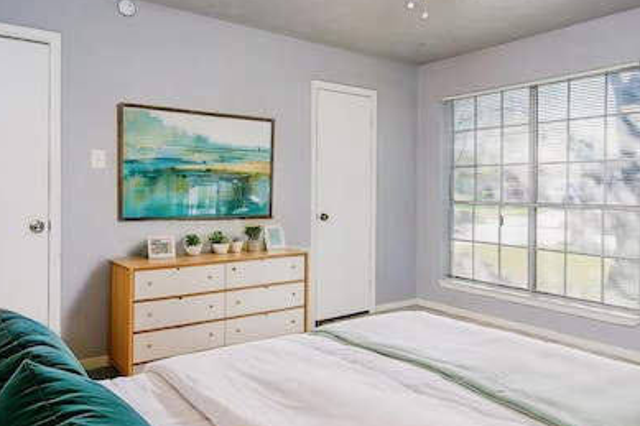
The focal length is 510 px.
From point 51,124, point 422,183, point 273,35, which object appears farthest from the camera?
point 422,183

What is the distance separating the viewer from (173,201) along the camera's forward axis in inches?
157

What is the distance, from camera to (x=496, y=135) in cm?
464

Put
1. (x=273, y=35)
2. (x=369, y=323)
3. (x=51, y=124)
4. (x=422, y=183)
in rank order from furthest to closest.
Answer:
(x=422, y=183) → (x=273, y=35) → (x=51, y=124) → (x=369, y=323)

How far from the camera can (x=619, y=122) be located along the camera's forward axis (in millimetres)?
3677

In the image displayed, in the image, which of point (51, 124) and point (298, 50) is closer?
point (51, 124)

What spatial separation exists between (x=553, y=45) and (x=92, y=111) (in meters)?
3.57

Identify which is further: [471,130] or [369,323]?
[471,130]

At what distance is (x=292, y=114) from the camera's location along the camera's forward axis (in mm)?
4535

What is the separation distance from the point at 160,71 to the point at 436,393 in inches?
126

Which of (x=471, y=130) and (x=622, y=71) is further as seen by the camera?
(x=471, y=130)

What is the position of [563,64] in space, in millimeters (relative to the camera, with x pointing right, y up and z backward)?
(2000, 1216, -3948)

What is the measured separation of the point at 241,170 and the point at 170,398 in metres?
2.70

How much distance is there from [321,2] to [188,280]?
216cm

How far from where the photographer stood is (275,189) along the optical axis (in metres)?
4.46

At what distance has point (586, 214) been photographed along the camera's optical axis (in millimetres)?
3920

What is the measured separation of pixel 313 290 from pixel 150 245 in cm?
155

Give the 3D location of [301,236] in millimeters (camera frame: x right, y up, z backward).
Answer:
(-146, -207, -4631)

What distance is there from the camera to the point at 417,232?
5.42 m

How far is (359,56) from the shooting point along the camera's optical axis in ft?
16.1

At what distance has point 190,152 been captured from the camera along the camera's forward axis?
13.2 ft

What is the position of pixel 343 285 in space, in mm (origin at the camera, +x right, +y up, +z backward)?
(239, -696, -4897)

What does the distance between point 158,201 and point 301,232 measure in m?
1.28
